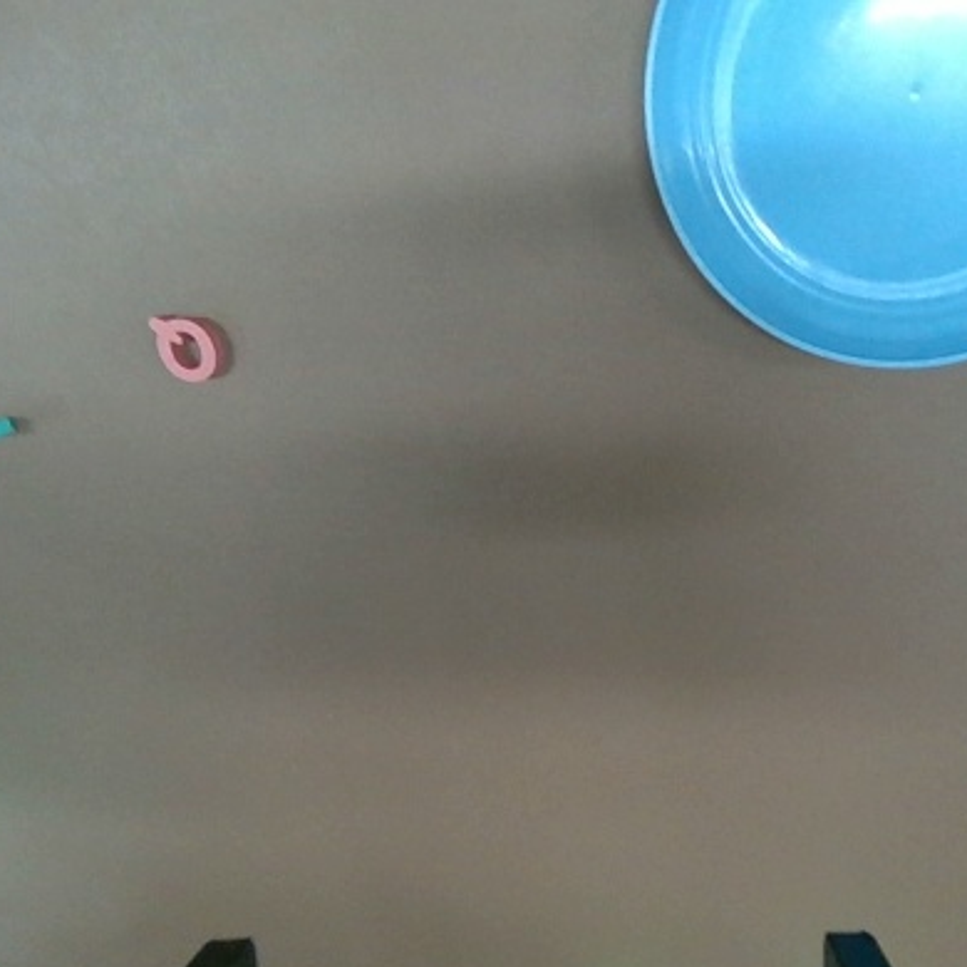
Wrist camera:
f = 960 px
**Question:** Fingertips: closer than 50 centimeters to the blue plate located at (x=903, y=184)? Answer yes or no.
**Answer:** yes

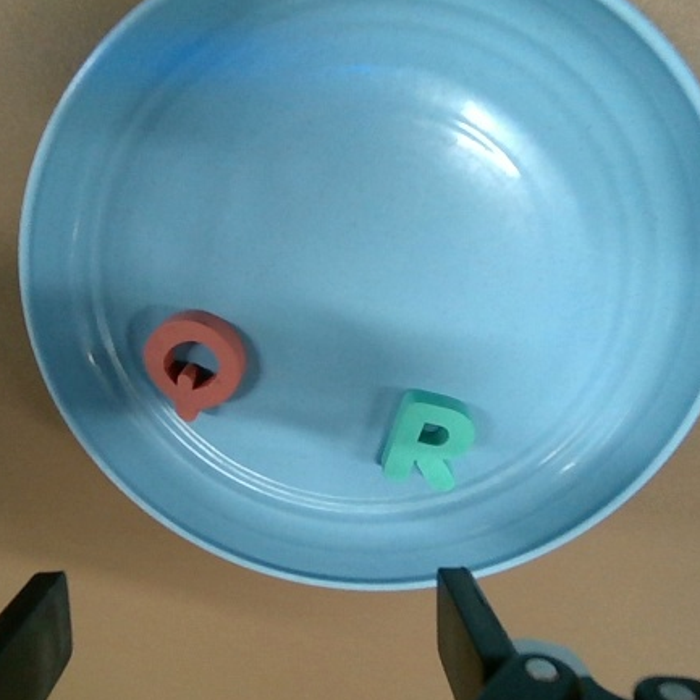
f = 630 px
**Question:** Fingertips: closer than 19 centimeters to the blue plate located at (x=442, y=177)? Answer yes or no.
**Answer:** yes

